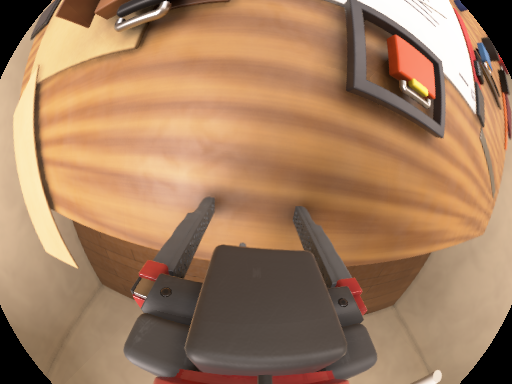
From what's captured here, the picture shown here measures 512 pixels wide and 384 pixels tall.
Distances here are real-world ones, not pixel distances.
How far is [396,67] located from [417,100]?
0.04 meters

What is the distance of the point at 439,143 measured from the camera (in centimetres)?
13.5

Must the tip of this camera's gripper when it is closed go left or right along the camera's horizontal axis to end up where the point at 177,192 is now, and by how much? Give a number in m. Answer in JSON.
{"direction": "left", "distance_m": 0.080}

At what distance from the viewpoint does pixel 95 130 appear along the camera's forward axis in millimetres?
133

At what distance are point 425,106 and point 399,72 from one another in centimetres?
5.2

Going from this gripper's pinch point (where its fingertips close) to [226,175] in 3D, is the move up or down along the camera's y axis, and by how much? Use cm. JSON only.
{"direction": "up", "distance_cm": 3.3}

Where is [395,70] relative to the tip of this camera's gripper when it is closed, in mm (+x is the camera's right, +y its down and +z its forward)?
(133, -132, -78)

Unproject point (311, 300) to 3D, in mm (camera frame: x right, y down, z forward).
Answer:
(12, 24, 31)

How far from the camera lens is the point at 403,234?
185 mm

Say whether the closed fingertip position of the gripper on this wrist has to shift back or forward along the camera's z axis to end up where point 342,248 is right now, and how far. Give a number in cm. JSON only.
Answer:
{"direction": "forward", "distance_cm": 2.0}

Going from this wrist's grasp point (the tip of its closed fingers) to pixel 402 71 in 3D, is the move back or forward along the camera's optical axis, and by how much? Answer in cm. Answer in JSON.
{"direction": "back", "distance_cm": 8.3}

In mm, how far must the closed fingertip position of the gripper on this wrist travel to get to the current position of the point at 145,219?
135

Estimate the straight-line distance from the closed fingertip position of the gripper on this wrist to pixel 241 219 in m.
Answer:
0.02

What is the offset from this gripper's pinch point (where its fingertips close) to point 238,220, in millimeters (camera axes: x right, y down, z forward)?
(-17, 12, 4)

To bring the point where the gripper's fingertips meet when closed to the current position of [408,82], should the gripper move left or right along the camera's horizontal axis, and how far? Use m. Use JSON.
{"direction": "right", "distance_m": 0.153}

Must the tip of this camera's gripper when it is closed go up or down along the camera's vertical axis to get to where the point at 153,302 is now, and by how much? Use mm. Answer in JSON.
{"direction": "down", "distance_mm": 21}

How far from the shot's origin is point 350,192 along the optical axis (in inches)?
6.36

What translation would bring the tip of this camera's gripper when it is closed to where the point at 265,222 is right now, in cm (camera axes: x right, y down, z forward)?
(1.1, 1.4, 0.5)

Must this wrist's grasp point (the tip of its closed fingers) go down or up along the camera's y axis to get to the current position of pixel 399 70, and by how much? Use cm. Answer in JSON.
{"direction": "up", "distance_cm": 13.0}
